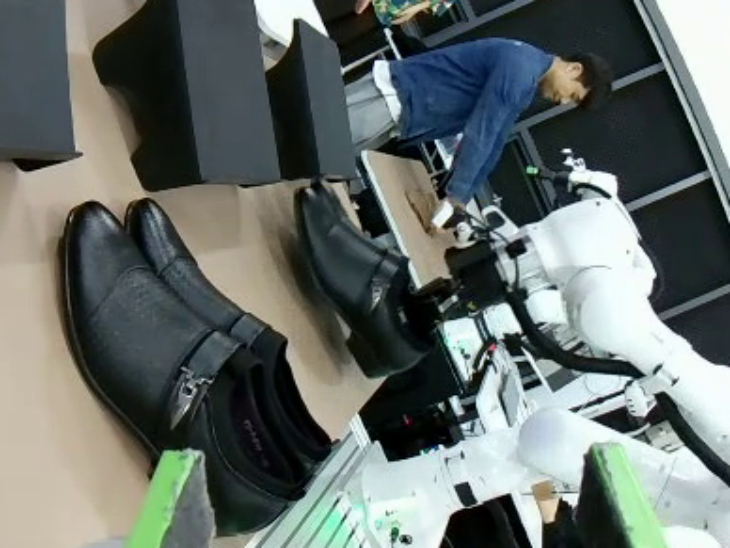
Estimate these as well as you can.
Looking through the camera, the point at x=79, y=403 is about 43cm away.
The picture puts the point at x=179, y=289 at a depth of 53cm.
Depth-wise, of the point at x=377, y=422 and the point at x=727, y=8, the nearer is the point at x=377, y=422.
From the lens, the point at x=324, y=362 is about 87cm away.
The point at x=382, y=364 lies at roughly 90cm from the camera.
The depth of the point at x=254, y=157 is 74cm.
